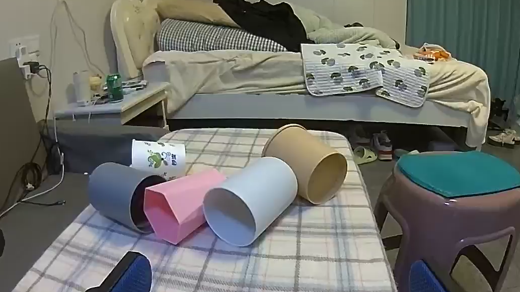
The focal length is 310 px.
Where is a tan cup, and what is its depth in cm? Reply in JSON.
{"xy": [307, 163], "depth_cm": 37.2}
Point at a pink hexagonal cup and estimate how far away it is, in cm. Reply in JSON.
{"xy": [182, 205], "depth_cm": 31.1}
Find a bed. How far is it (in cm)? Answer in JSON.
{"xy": [248, 72], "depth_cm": 153.1}
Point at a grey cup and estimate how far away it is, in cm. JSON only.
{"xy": [122, 195], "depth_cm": 31.3}
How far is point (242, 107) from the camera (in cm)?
156.3
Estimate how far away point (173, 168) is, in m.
0.44
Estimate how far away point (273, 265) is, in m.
0.30
